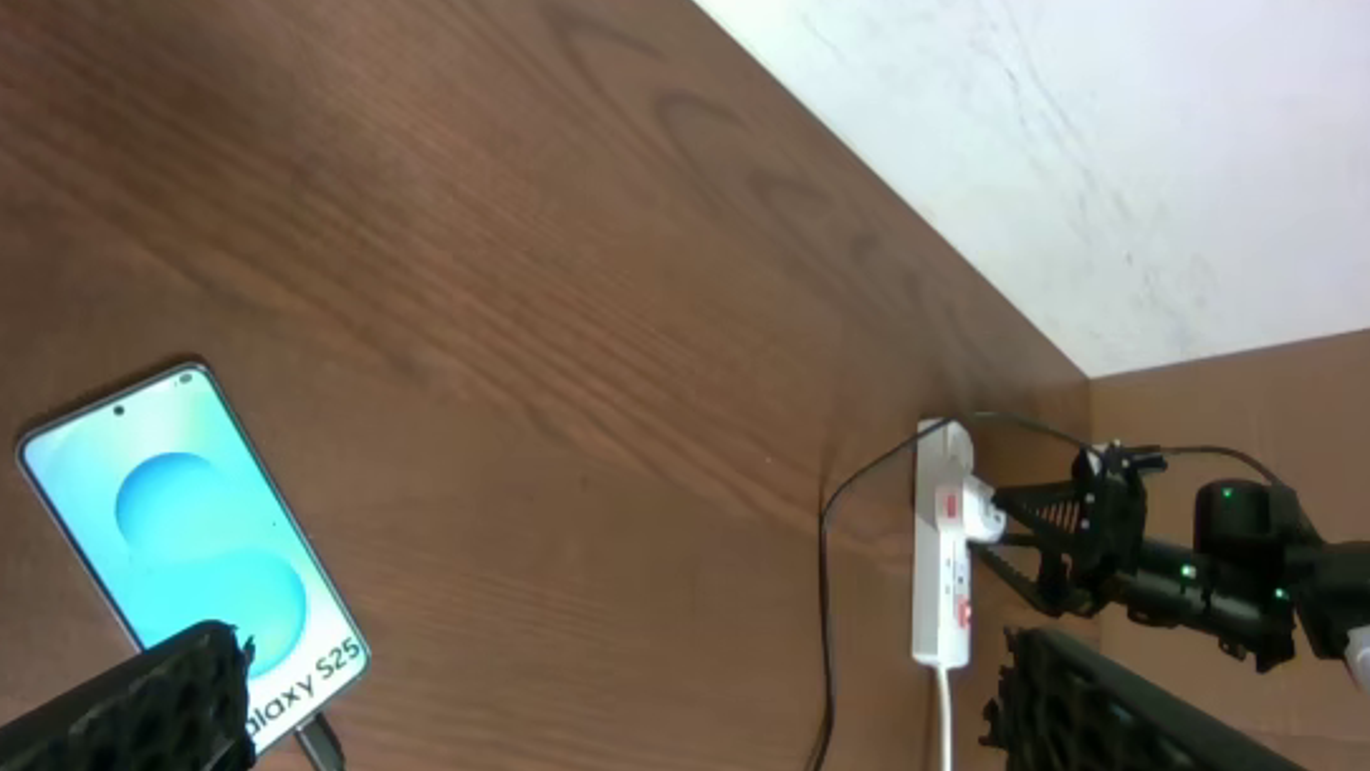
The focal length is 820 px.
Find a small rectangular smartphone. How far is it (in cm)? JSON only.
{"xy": [145, 471], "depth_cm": 30.0}
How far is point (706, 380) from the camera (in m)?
0.537
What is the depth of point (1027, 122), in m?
0.664
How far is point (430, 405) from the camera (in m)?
0.396
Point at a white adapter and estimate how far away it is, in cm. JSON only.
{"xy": [954, 519], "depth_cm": 65.7}
